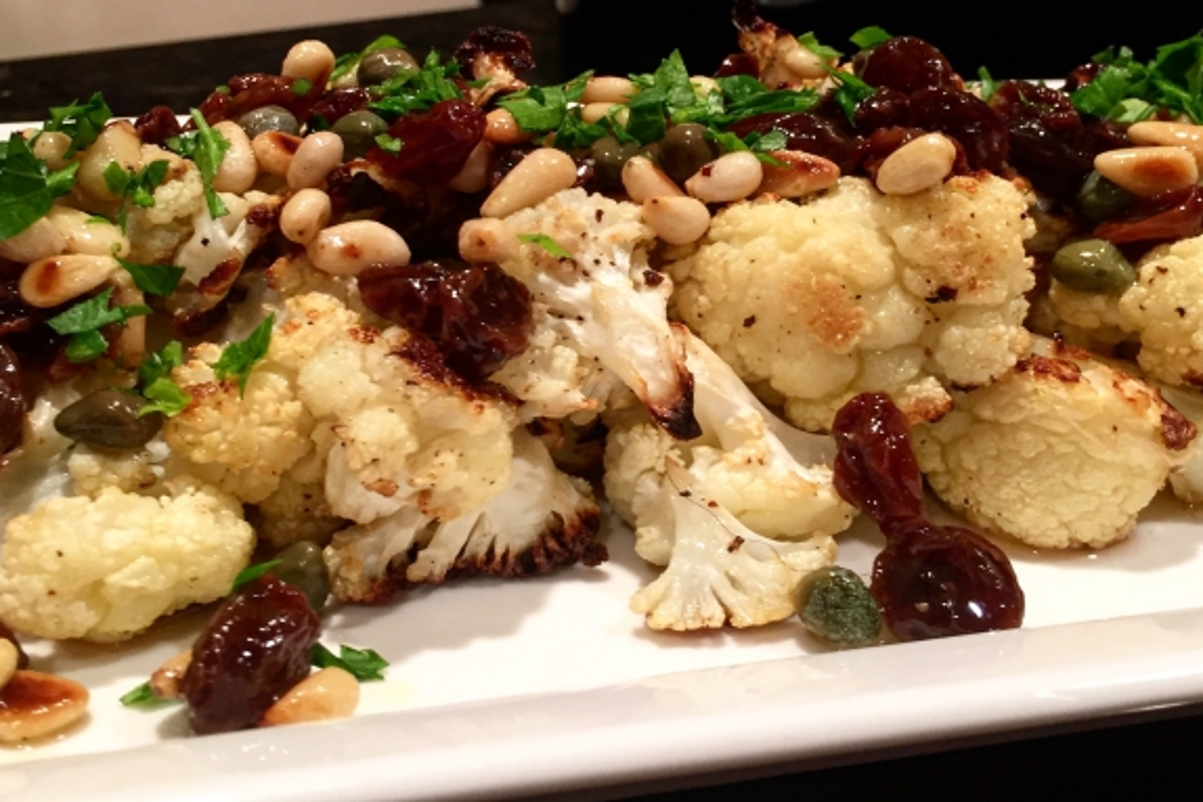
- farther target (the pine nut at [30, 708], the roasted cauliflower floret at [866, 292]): the roasted cauliflower floret
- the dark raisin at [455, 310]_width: 1.1 cm
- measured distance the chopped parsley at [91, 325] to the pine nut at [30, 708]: 4.4 cm
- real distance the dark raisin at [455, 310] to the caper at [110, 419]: 4.0 cm
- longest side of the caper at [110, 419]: 1.2 cm
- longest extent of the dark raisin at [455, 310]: 2.0 cm
